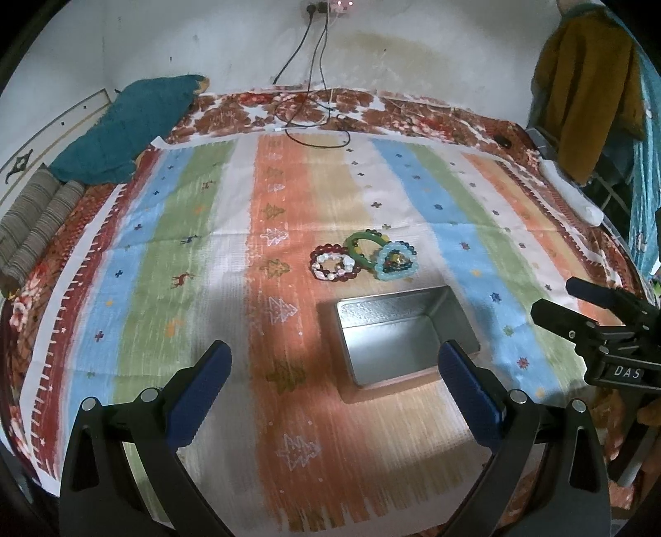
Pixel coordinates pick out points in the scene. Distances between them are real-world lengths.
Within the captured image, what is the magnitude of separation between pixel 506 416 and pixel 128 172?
2.547 ft

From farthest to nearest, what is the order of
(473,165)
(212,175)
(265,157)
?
(473,165) > (265,157) > (212,175)

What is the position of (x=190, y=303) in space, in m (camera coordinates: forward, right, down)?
(0.292, -0.188, 0.040)

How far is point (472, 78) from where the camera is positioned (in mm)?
794

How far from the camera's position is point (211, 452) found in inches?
7.20

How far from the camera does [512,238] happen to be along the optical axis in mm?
471

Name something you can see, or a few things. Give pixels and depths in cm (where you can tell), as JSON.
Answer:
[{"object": "striped cloth", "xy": [185, 247], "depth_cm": 34.9}, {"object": "green bangle", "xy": [363, 245]}, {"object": "striped pillow", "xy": [29, 221]}, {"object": "teal cushion", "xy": [123, 131]}, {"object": "floral bedspread", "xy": [413, 110], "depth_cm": 83.1}]

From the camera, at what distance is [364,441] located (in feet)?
0.703

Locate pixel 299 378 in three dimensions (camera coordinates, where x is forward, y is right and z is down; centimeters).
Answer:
(25.1, -3.8, 11.2)

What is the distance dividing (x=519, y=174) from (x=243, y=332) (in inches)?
42.53

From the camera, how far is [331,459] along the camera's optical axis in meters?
0.198

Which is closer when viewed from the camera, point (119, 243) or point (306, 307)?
point (306, 307)

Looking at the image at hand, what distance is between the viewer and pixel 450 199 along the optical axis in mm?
521

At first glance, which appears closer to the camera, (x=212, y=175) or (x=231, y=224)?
(x=231, y=224)

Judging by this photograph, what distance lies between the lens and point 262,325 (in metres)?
0.284

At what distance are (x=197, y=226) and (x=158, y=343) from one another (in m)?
0.210

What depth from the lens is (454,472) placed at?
0.186 meters

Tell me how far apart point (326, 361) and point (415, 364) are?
0.107 metres
